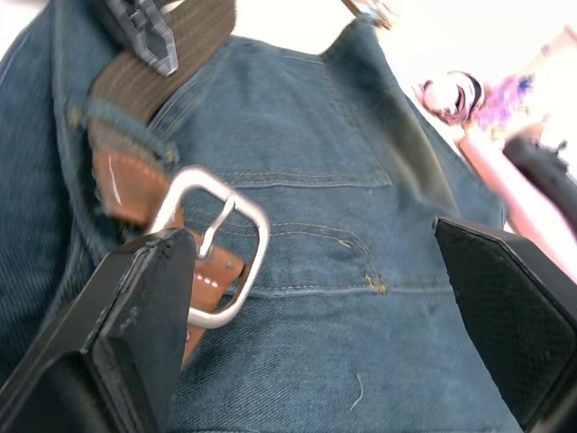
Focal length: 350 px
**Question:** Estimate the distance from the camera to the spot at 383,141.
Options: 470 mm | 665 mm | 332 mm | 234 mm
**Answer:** 332 mm

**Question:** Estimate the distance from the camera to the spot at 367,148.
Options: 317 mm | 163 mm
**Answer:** 317 mm

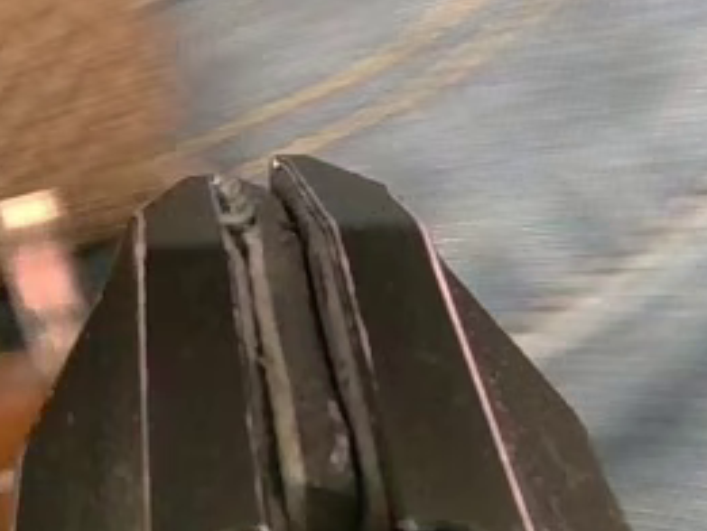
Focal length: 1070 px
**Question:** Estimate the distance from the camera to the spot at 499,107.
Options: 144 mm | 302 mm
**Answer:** 144 mm

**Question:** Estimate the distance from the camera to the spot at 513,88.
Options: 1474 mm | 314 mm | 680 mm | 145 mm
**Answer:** 145 mm

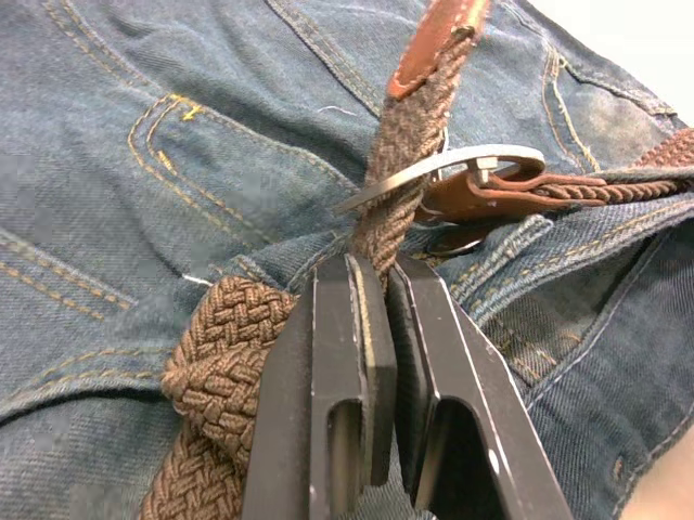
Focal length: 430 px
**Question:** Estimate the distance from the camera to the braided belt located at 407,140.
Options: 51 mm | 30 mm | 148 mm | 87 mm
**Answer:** 87 mm

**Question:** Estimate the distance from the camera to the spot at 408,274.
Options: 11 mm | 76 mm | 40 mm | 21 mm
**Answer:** 76 mm

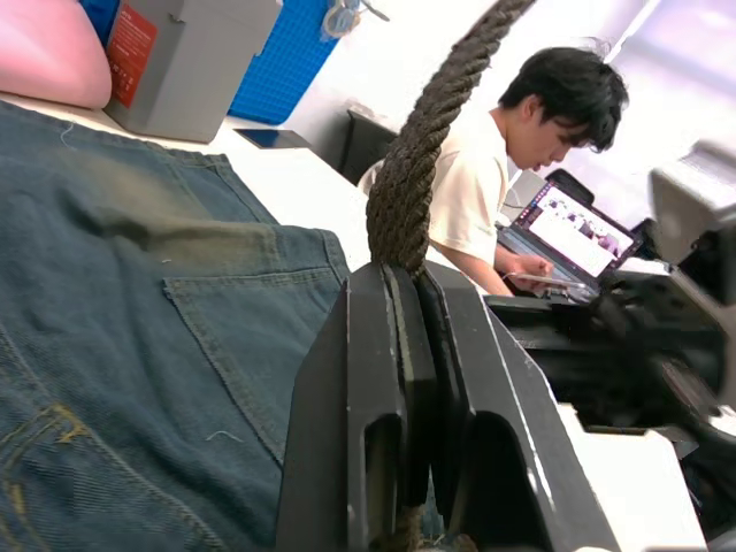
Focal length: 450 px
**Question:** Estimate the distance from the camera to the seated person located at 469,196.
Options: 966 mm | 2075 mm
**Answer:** 966 mm

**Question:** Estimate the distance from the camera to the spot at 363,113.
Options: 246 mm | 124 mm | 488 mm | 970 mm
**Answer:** 970 mm

